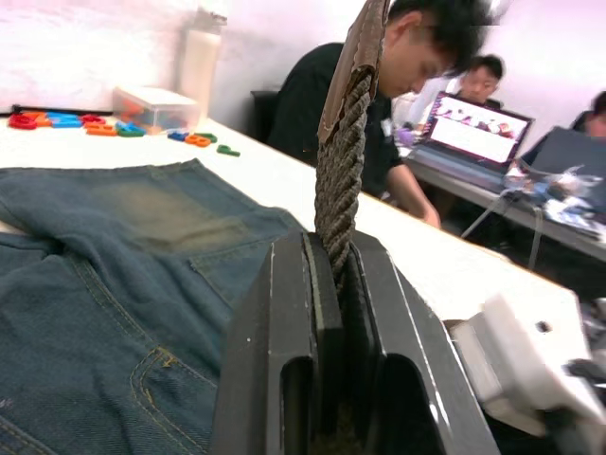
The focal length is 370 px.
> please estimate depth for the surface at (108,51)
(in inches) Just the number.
25.2
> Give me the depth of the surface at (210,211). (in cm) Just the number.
46.0
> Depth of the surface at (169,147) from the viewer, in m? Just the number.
0.640
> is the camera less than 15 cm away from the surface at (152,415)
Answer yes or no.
no
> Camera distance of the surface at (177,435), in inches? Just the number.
8.1
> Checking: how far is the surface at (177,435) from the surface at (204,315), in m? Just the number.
0.098
